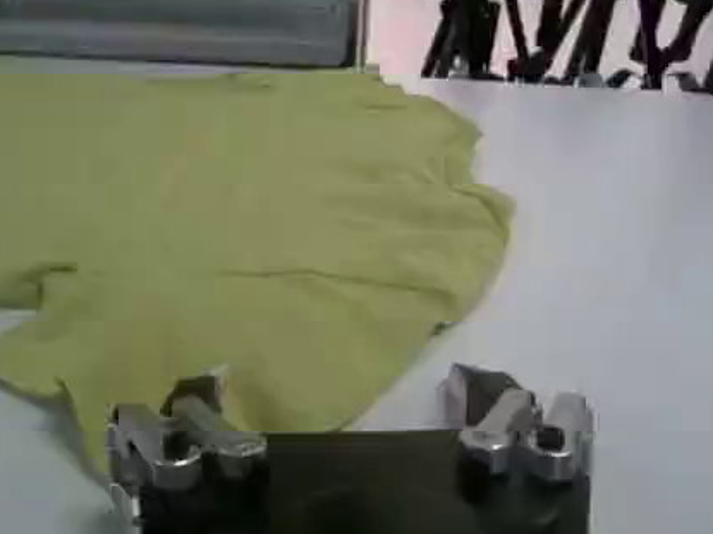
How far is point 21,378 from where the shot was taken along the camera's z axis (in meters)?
0.220

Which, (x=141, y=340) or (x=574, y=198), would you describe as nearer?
(x=141, y=340)

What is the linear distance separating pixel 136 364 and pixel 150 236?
10.9 centimetres

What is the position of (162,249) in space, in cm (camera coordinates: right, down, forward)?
(-10.6, -0.9, 30.6)

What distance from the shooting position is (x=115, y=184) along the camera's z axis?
0.373 meters

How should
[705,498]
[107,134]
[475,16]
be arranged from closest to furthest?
1. [705,498]
2. [107,134]
3. [475,16]

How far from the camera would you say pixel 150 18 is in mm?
1192

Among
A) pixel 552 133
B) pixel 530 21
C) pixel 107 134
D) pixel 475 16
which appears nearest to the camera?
pixel 107 134

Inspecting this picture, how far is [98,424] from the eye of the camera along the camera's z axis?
0.202 meters

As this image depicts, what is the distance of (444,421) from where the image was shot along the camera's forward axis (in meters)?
0.219

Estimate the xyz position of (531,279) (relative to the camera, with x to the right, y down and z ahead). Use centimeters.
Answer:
(9.3, 0.6, 30.6)

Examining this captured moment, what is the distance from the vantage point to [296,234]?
32.9 centimetres

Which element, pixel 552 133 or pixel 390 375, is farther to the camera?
pixel 552 133

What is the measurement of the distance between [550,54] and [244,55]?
0.618 meters

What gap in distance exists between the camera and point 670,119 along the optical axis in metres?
0.561

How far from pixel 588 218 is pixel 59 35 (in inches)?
42.74

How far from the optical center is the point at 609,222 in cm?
36.7

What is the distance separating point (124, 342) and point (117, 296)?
36 mm

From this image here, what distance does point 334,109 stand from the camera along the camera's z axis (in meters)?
0.530

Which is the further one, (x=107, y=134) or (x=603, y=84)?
(x=603, y=84)

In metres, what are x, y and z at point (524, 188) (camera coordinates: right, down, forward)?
(0.118, -0.056, 0.404)

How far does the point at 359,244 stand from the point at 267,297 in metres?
0.073

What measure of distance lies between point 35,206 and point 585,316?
1.045 feet
